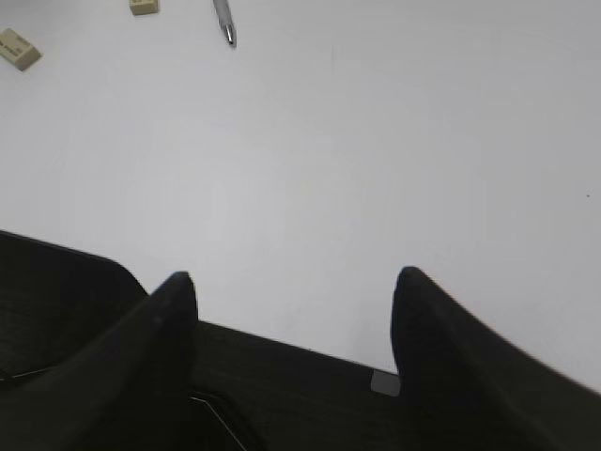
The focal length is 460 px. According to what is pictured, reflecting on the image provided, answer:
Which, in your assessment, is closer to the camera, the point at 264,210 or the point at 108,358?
the point at 108,358

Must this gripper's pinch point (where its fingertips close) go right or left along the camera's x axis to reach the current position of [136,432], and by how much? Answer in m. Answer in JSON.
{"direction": "left", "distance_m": 0.027}

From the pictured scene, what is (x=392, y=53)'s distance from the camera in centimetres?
38.7

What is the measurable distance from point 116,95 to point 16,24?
118mm

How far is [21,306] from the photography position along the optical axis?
1.060 metres

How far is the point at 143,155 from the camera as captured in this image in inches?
13.77

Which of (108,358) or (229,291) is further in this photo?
(229,291)

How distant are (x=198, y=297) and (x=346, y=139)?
161 millimetres

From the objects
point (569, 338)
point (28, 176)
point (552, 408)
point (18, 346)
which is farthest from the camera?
point (18, 346)

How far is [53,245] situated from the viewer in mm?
323

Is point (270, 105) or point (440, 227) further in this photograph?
point (270, 105)

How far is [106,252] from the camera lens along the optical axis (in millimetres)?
322

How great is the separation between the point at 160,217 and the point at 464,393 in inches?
11.28

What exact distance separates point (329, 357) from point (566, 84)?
0.950 ft

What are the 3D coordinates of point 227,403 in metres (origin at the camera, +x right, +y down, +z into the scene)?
(-0.152, 0.400, 0.948)

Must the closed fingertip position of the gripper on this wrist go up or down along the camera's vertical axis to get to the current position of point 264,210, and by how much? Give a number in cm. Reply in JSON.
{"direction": "up", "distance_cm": 2.3}

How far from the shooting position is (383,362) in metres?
0.299

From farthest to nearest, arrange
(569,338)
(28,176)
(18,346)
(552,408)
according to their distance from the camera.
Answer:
1. (18,346)
2. (28,176)
3. (569,338)
4. (552,408)

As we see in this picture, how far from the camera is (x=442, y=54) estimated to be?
38.7 cm

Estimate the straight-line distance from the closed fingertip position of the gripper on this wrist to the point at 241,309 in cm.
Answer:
19.7

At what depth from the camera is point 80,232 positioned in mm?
327

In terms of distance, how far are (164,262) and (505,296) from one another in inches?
9.23

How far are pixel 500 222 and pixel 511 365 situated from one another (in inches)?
11.05

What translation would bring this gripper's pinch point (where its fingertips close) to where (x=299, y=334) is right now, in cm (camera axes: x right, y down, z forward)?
(-0.1, 5.8, 18.3)

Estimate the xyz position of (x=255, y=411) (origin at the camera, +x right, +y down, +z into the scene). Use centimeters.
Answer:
(-9.6, 42.0, 96.0)

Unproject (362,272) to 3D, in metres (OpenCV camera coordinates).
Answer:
(0.042, 0.045, 0.320)

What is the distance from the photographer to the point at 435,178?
1.135 ft
